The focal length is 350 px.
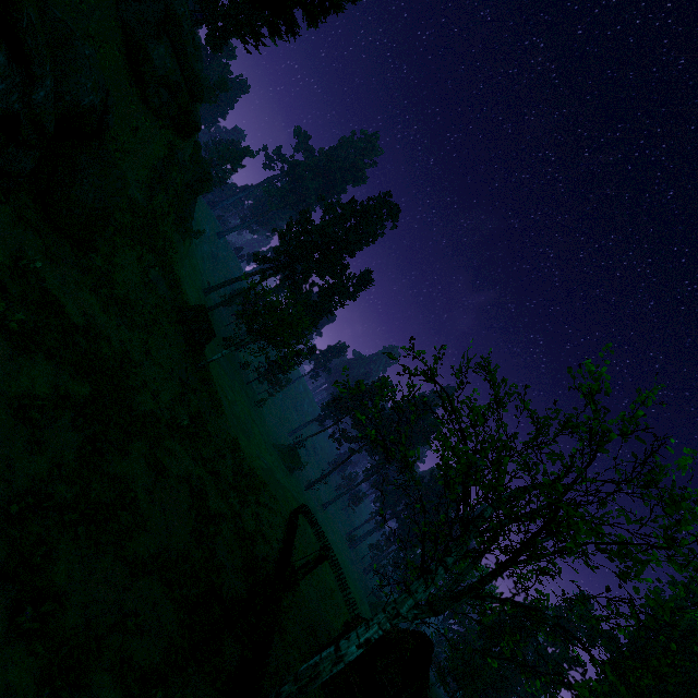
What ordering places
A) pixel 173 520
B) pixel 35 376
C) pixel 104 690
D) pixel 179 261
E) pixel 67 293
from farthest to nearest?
pixel 179 261
pixel 67 293
pixel 173 520
pixel 35 376
pixel 104 690

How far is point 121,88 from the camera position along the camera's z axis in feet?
69.7

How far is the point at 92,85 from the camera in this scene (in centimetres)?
1411

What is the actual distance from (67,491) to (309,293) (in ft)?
191

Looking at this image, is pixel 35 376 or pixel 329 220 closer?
pixel 35 376

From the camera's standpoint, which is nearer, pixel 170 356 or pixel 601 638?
pixel 170 356

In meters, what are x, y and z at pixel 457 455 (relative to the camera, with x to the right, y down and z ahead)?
(2.57, 2.52, 8.27)

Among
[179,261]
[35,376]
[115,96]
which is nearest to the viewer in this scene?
[35,376]

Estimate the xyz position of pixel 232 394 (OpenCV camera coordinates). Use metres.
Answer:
(-16.21, 6.32, 48.72)

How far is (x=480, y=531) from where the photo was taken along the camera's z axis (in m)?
12.3

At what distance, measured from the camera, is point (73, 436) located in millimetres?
10883

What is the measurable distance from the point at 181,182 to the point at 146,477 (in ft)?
98.3

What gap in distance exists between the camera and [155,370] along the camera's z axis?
20.1 meters

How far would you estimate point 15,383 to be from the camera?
9672 mm

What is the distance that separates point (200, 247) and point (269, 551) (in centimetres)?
7117

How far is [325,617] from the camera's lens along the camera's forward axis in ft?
124

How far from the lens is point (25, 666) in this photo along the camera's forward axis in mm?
6891

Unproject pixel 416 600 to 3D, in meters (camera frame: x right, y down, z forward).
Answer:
(2.22, 8.33, 11.57)

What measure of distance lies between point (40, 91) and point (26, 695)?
15.7 metres

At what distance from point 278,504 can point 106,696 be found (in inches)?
1150

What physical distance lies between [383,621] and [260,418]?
208ft

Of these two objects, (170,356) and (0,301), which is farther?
(170,356)

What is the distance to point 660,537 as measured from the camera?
695 cm
